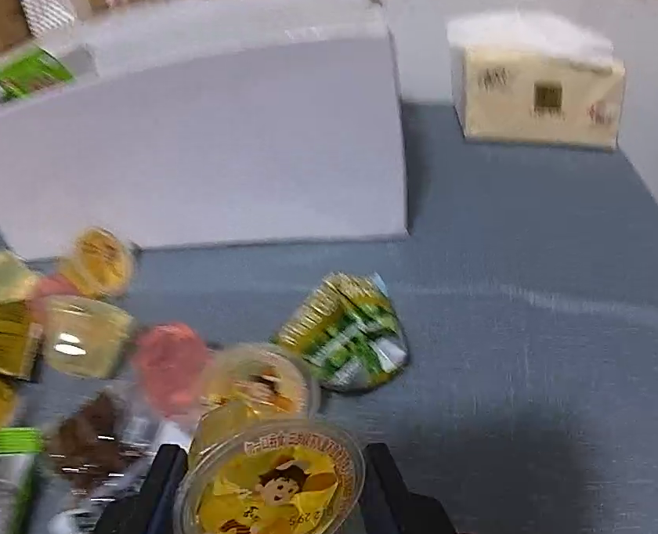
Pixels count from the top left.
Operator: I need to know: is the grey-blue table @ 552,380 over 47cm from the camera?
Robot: No
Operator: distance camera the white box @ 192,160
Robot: ~25.0cm
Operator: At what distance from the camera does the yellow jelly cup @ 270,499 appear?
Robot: ~9.4cm
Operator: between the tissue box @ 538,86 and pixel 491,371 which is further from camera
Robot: The tissue box @ 538,86
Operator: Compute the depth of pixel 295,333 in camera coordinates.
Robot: ~18.4cm
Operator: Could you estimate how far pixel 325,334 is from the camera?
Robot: ~18.2cm
